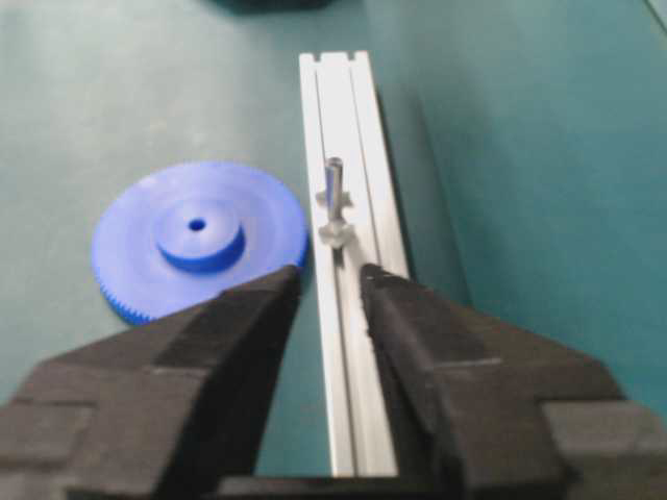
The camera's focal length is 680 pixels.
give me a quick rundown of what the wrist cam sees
A blue toothed wheel with a raised hub lies on a teal surface, next to a silver grooved rail with a small metal pin standing on it. Two dark gripper fingers reach in from the bottom of the view, blurred and close to the camera.

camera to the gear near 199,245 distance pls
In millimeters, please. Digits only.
448

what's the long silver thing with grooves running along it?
A metal rail, likely aluminium extrusion

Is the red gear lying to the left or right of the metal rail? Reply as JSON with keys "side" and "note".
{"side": "left", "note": "the gear is blue, not red"}

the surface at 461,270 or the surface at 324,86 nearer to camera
surface at 461,270

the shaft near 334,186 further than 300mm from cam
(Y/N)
Y

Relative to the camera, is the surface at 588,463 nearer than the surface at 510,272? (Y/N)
Y

